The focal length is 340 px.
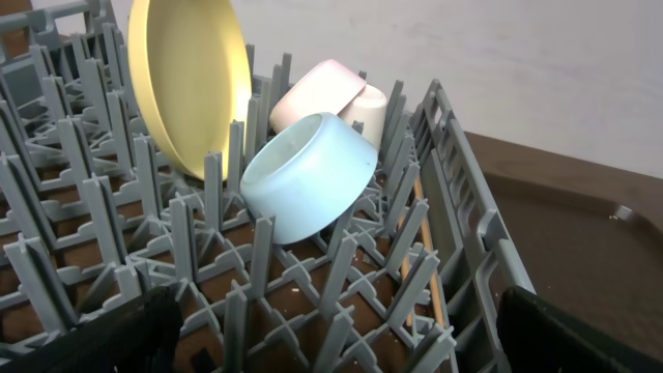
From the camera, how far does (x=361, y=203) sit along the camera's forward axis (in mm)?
347

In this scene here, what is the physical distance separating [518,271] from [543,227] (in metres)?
0.26

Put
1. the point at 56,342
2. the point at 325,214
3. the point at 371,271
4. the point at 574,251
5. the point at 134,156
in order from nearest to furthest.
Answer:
the point at 56,342, the point at 325,214, the point at 371,271, the point at 134,156, the point at 574,251

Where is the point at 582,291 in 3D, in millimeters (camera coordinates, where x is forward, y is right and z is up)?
(337, 252, -106)

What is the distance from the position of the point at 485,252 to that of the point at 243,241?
0.19 metres

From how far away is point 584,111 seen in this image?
0.57 m

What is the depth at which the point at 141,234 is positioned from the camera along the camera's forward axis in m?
0.27

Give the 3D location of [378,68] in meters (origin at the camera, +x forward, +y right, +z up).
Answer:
(0.561, 0.074, 0.197)

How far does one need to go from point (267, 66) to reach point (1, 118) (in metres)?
0.39

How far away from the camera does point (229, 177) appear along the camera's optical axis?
1.031 feet

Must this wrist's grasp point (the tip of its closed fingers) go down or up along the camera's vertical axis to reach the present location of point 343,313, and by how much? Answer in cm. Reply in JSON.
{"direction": "down", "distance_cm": 2.7}

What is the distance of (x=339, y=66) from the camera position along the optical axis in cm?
35.0

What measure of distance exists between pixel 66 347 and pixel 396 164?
31.5cm

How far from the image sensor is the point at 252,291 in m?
0.24

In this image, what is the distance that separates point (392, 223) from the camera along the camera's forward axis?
1.075 ft

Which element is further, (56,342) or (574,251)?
(574,251)

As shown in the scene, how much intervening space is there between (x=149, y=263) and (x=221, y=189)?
0.246 ft

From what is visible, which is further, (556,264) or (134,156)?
(556,264)

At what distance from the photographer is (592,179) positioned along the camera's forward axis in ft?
1.85

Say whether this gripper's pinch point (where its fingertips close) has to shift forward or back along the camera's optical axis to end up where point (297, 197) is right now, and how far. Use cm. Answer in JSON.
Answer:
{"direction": "forward", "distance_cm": 13.0}

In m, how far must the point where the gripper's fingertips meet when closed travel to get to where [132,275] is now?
0.12

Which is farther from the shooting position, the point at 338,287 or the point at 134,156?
the point at 134,156

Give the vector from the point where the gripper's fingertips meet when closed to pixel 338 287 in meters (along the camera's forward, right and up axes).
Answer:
(0.134, 0.004, -0.035)

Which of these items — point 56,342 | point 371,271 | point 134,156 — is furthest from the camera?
point 134,156

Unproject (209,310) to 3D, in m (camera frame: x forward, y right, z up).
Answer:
(0.231, -0.086, -0.085)

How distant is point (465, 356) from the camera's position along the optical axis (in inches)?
9.28

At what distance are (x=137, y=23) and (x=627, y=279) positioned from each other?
0.52m
